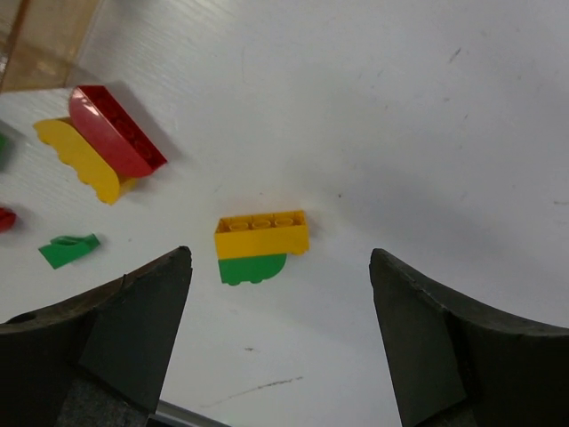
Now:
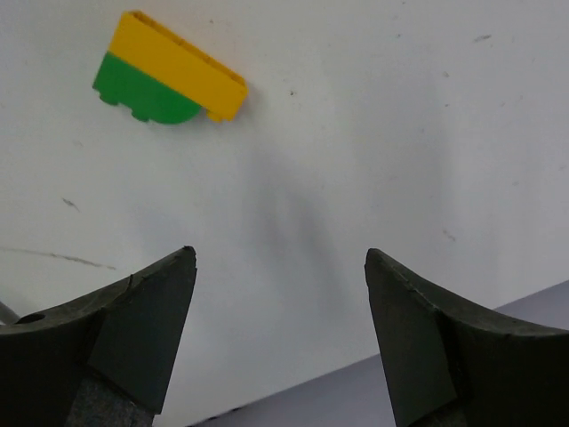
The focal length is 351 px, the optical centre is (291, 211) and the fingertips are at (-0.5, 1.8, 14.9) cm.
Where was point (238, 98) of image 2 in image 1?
[303, 233]
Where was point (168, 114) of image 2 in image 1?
[270, 270]
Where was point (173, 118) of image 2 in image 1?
[275, 271]
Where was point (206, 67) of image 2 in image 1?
[273, 229]
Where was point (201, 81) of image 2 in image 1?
[275, 240]
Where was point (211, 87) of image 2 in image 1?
[283, 239]
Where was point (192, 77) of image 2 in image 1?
[269, 242]
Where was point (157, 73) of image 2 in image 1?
[249, 253]
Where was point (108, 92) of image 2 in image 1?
[231, 280]
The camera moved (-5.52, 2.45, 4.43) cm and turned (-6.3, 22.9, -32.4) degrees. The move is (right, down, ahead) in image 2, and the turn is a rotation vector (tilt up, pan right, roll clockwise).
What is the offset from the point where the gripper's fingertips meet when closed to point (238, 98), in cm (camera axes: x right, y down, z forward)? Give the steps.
In image 1: (303, 233)
Lens distortion: small
Without the rotation = (303, 233) rotated by (6.3, -22.9, 32.4) degrees = (161, 158)
Disparity in x = 161 - 238 = -77 px
Pixels from centre = 161 - 291 = -130 px
Depth = (focal length * move right - pixels from centre * move ahead) / disparity = (351 * (-5.52) - (-130) * 4.43) / (-77) = (-1937.52 - (-575.9)) / (-77) = -1361.62 / (-77) = 17.7 cm
Right of the camera = (x - centre x) * depth / focal length = (238 - 291) * 17.7 / 351 = -2.7 cm
Down from the camera = (y - centre y) * depth / focal length = (98 - 211) * 17.7 / 351 = -5.7 cm
From the fingertips = (right, down, depth) - fingertips = (-2.7, -5.7, 17.7) - (-0.5, 1.8, 14.9) = (-2.2, -7.5, 2.8) cm
Between the fingers? no
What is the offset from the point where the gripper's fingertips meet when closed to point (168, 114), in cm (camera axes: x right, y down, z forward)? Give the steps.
In image 1: (270, 270)
Lens distortion: small
Without the rotation = (270, 270) rotated by (6.3, -22.9, 32.4) degrees = (104, 172)
Disparity in x = 104 - 168 = -64 px
Pixels from centre = 104 - 291 = -187 px
Depth = (focal length * move right - pixels from centre * move ahead) / disparity = (351 * (-5.52) - (-187) * 4.43) / (-64) = (-1937.52 - (-828.41)) / (-64) = -1109.11 / (-64) = 17.3 cm
Right of the camera = (x - centre x) * depth / focal length = (168 - 291) * 17.3 / 351 = -6.1 cm
Down from the camera = (y - centre y) * depth / focal length = (114 - 211) * 17.3 / 351 = -4.8 cm
From the fingertips = (right, down, depth) - fingertips = (-6.1, -4.8, 17.3) - (-0.5, 1.8, 14.9) = (-5.6, -6.6, 2.4) cm
Between the fingers? no
